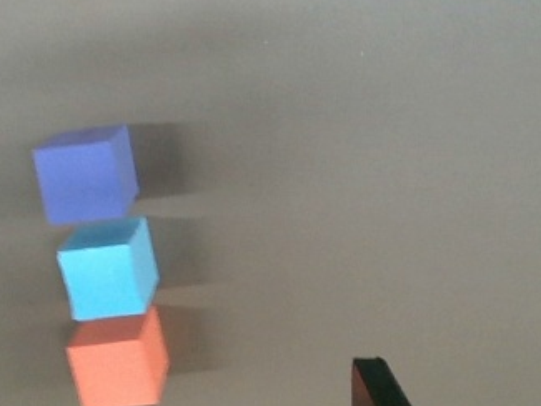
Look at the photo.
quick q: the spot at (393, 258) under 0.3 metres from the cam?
No.
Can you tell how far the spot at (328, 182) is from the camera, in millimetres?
Around 543 millimetres.
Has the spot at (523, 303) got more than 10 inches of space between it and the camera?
Yes.
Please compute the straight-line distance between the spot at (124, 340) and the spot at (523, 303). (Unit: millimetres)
Approximately 337 millimetres.
